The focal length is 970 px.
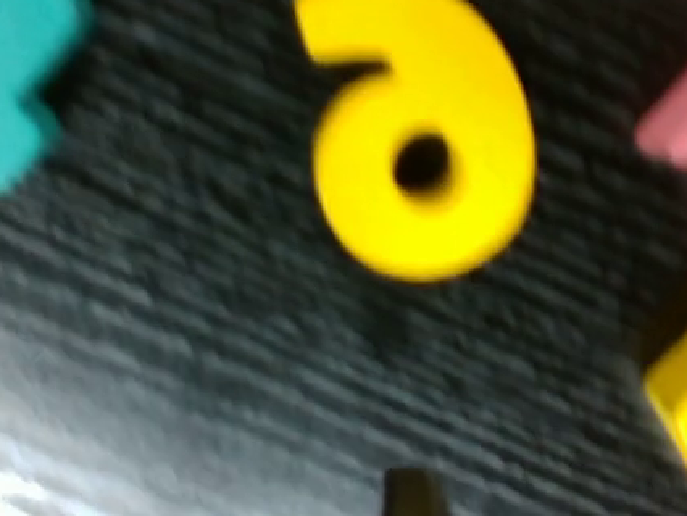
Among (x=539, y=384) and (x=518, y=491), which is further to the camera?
(x=539, y=384)

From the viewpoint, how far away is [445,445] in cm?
14.8

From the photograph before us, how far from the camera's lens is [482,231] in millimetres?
131

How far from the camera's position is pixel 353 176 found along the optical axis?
12.8cm

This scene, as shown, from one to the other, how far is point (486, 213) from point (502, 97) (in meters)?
0.01

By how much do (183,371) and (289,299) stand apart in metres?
0.02

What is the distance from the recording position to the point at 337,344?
0.14m

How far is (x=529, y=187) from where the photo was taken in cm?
13.0

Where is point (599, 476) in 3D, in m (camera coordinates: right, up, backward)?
(0.039, -0.033, -0.152)

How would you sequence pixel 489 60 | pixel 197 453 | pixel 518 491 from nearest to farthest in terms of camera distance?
pixel 518 491
pixel 489 60
pixel 197 453

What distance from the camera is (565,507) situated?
15.3 cm

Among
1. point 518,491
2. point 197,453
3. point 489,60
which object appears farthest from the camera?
point 197,453

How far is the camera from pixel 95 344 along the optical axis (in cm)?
14.0

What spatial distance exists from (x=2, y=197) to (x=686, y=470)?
0.11m

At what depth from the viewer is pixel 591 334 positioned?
146 mm

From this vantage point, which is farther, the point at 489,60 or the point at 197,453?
the point at 197,453

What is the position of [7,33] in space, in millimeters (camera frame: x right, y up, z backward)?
(-41, 27, -117)

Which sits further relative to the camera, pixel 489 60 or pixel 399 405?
pixel 399 405

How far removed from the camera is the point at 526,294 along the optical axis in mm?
143

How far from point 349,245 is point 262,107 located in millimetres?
22

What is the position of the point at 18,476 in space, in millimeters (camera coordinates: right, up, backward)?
(-49, -33, -145)

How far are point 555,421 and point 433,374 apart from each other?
20 millimetres

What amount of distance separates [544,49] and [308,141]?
34 mm
